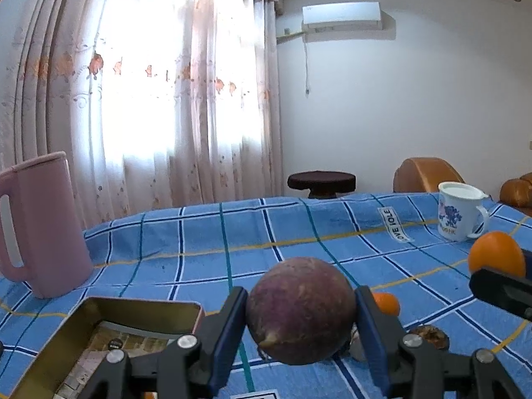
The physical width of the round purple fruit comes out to 4.6cm.
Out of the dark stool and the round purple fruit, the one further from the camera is the dark stool.
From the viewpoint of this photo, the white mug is 40.7cm away.
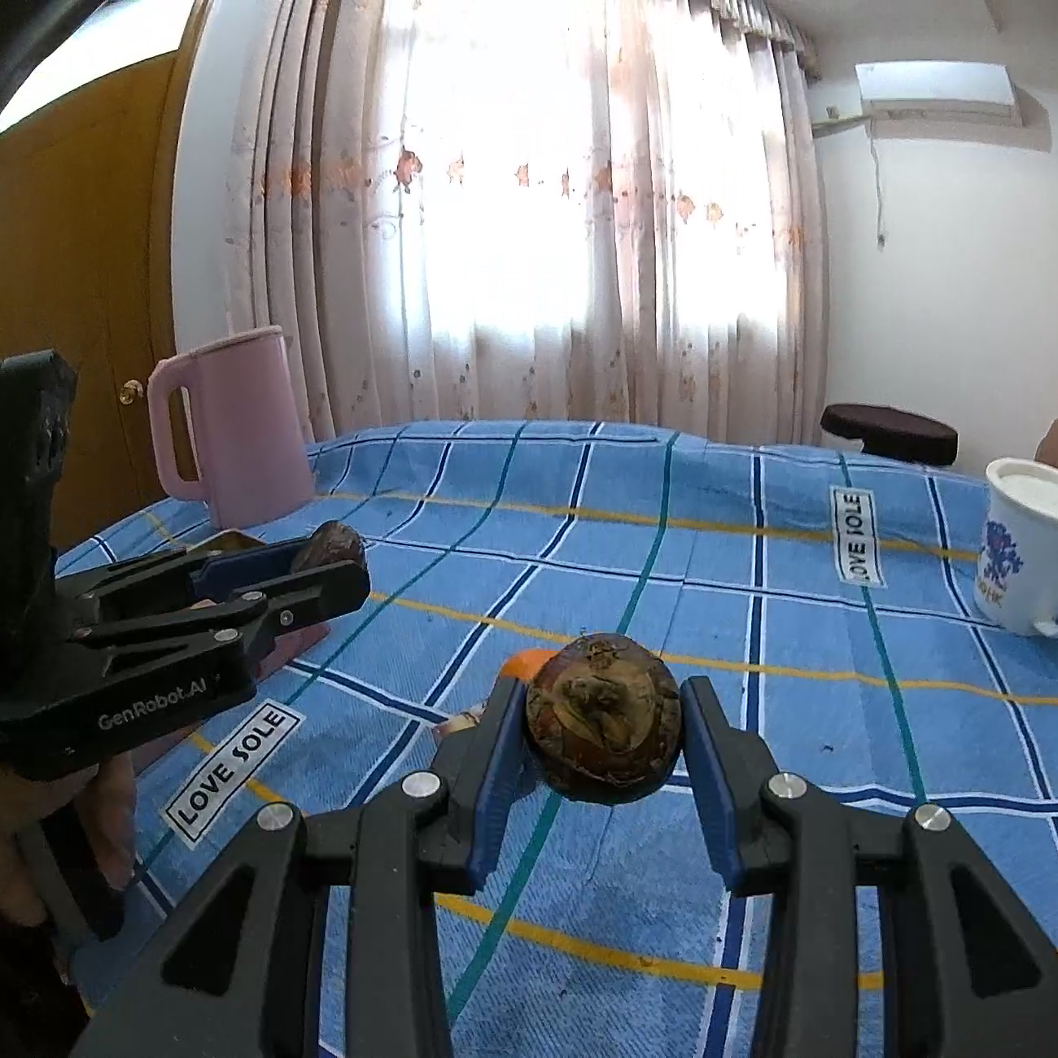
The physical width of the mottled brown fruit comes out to 3.5cm.
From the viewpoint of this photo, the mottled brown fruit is 10.4cm away.
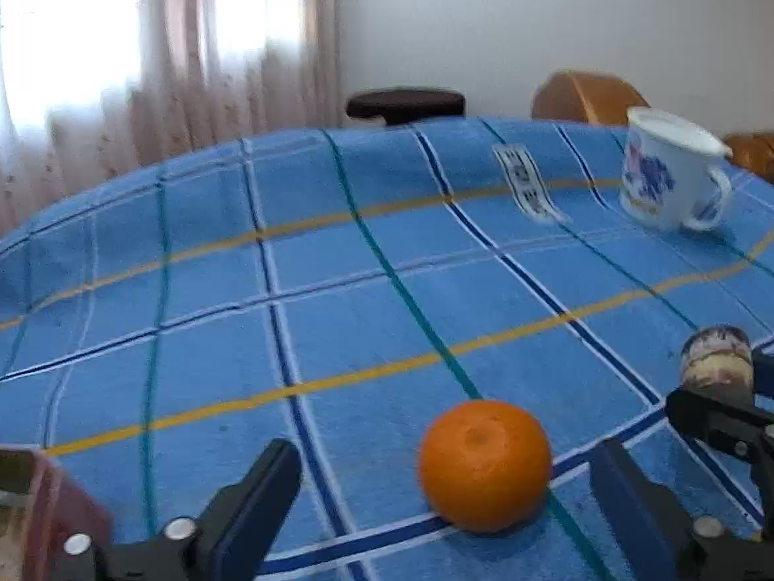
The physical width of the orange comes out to 4.5cm.
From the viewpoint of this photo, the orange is 12.1cm away.
